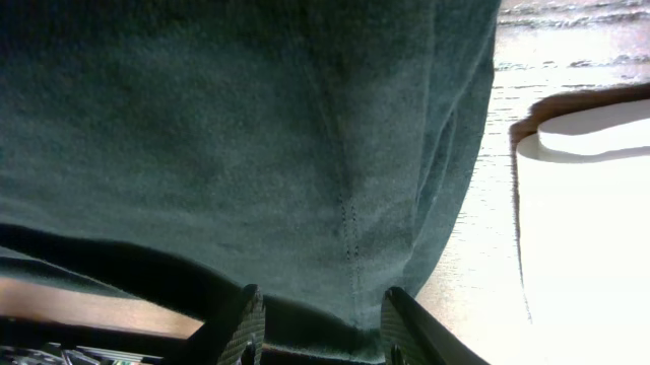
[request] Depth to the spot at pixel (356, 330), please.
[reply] 16.3 cm
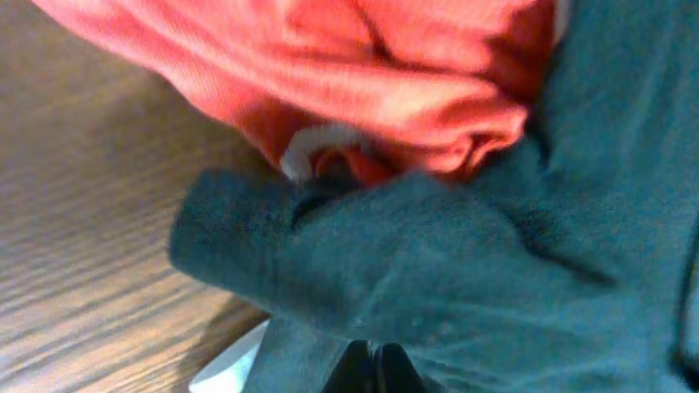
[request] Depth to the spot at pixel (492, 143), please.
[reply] 10.8 cm
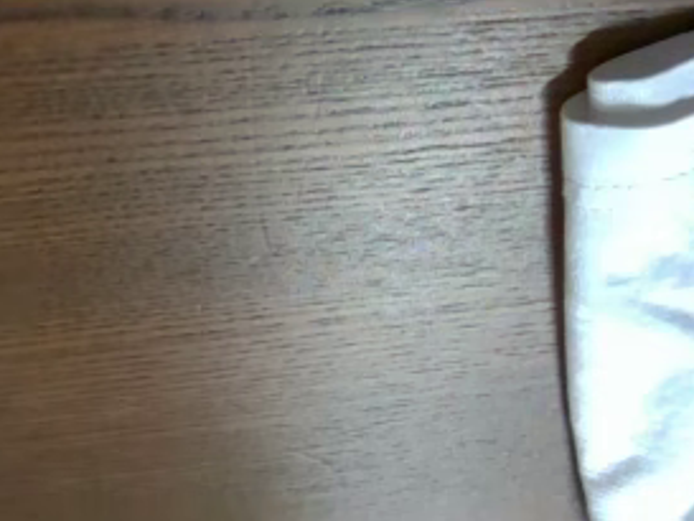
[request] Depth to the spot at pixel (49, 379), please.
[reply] 17.4 cm
